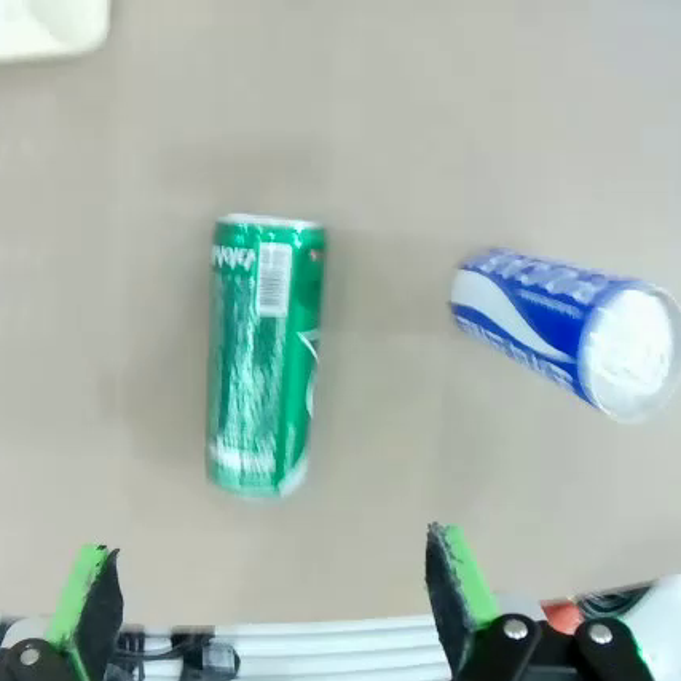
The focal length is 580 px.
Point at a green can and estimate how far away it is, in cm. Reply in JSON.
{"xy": [265, 259], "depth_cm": 23.5}
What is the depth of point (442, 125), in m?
0.27
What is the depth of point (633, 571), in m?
0.40
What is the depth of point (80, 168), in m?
0.26
